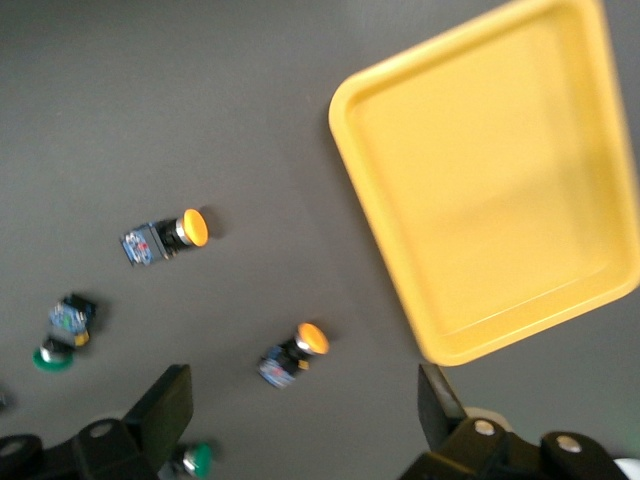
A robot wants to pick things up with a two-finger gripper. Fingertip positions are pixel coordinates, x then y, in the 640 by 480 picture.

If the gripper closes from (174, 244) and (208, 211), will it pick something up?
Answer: No

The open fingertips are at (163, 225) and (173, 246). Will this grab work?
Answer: No

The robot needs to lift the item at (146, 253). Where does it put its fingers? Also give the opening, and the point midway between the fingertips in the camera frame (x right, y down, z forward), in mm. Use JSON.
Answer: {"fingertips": [[155, 209], [180, 261]], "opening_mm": 60, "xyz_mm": [-161, -6, 402]}

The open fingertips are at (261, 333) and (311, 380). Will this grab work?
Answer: Yes

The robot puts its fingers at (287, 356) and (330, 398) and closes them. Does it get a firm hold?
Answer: No

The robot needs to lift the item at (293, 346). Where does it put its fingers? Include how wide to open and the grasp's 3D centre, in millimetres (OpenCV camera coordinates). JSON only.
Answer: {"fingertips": [[275, 336], [311, 368]], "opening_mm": 61, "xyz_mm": [-34, 129, 449]}

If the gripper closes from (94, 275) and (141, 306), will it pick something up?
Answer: No

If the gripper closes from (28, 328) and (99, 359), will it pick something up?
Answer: Yes

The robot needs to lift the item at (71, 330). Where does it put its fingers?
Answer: [[48, 319], [99, 341]]

